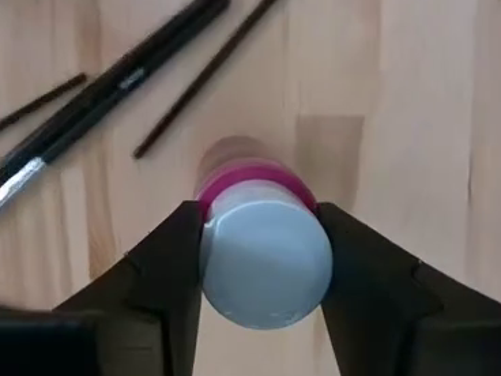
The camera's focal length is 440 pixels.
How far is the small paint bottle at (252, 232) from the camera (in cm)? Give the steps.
Real size ≈ 2.3 cm
Edge pixels: (203, 235), (321, 228)
Apparent size = √((321 − 203)² + (235 − 228)²) = 118 px
Distance from the camera = focal length × real size / apparent size = 440 × 2.3 / 118 = 8.6 cm
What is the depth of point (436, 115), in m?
0.202
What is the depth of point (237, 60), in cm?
19.2
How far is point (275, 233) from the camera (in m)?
0.084
